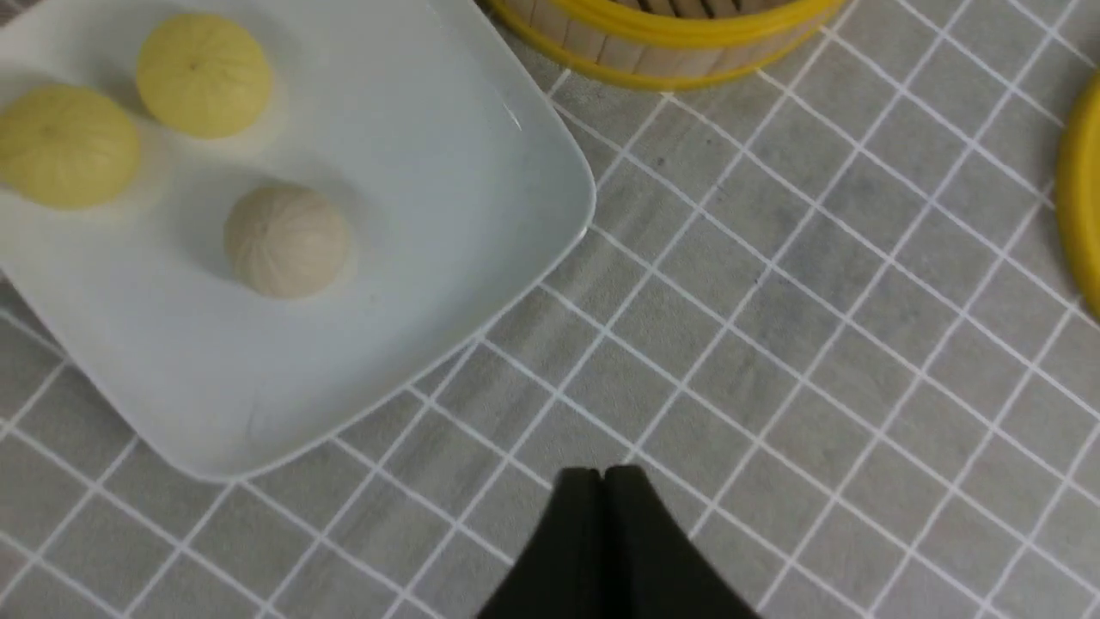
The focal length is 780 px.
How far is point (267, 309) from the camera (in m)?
0.370
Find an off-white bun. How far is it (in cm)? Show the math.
Location: (288, 239)
Opposite edges: (287, 186), (287, 297)
Size in the image = 297 − 186 = 111 px
Physical size ≈ 4.9 cm
Depth = focal length × physical size / size in the image = 780 × 4.9 / 111 = 34.4 cm
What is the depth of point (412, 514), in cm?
37.3
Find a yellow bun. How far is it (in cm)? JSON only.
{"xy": [204, 71], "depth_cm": 33.7}
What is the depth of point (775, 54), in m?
0.394
